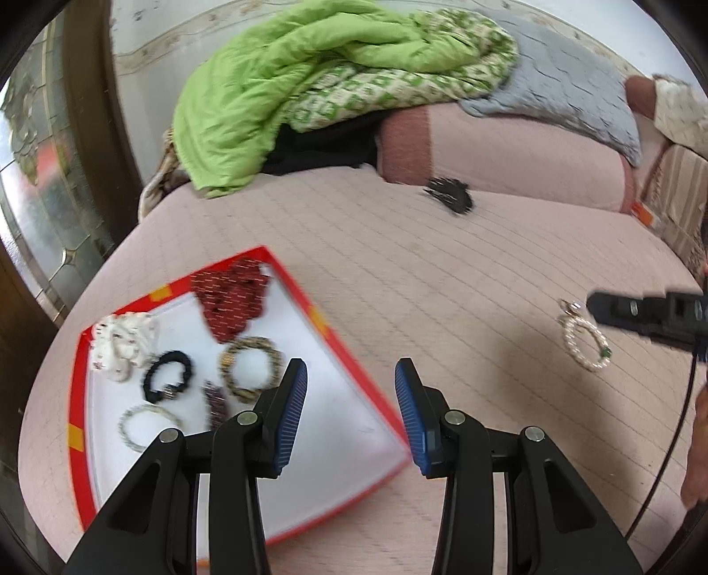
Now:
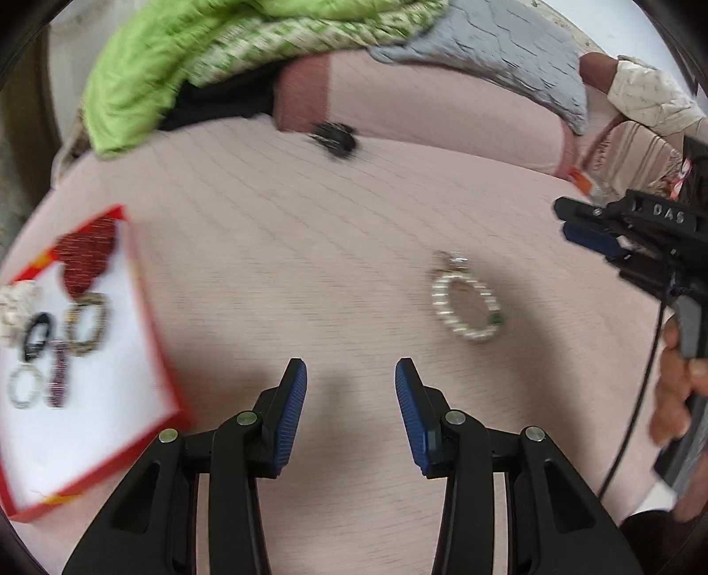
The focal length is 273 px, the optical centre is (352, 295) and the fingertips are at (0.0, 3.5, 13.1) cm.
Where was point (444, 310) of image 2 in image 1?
[574, 348]
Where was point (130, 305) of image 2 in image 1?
[317, 352]
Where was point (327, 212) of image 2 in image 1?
[469, 266]
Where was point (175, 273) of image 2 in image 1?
[345, 321]
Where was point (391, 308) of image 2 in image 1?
[541, 350]
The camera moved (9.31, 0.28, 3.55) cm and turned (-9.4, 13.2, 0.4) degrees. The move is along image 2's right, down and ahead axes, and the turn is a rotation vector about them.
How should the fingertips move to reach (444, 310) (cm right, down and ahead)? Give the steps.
Match in image 1: (574, 348)
Lens distortion: too large to triangulate
Estimated depth ≈ 21.8 cm
Right of the camera ≈ 7.7 cm
Down from the camera ≈ 1.2 cm
From the fingertips = (right, down, depth) − fingertips = (7.7, 1.2, 21.8) − (0.0, 3.5, 13.1) = (7.7, -2.3, 8.7) cm
Between the fingers? no
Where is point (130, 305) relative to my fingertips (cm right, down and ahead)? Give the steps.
Match in image 1: (317, 352)
Lens distortion: too large to triangulate
Estimated depth ≈ 16.7 cm
Right of the camera ≈ -18.0 cm
Down from the camera ≈ 0.8 cm
From the fingertips = (right, down, depth) − fingertips = (-18.0, 0.8, 16.7) − (0.0, 3.5, 13.1) = (-18.0, -2.7, 3.6) cm
Between the fingers? no
